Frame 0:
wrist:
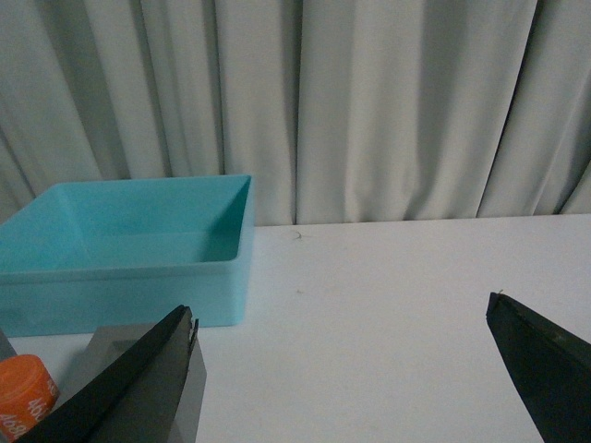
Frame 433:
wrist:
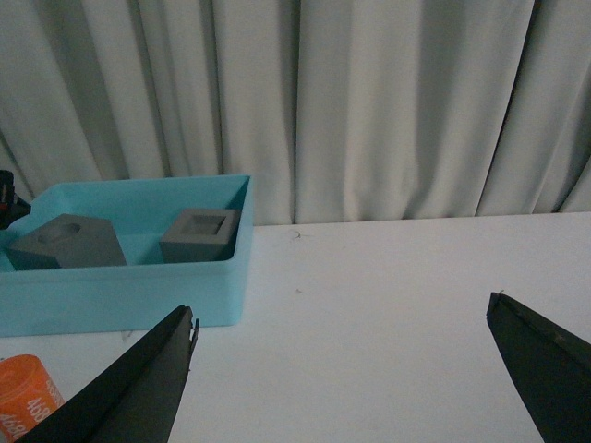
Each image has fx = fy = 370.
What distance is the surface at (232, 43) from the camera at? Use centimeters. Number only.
47.0
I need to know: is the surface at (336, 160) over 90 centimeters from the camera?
No.
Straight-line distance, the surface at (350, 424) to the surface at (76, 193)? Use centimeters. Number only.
52.2
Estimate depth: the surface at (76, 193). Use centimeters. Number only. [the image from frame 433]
57.8
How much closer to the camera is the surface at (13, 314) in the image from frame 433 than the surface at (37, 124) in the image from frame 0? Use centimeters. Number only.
11.1
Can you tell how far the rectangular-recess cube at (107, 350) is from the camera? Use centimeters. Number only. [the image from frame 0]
31.5
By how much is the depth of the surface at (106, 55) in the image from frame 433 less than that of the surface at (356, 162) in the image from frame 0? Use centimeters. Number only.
10.8
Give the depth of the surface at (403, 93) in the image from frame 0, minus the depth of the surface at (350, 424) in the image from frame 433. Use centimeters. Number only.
19.9
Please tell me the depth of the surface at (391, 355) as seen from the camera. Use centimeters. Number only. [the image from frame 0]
40.0
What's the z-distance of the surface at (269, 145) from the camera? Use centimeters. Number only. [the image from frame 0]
56.1
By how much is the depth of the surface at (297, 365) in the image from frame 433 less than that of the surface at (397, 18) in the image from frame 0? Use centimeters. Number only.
8.7
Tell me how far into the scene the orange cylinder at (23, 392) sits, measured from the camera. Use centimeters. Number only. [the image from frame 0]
28.4
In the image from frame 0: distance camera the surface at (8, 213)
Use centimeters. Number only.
61.9
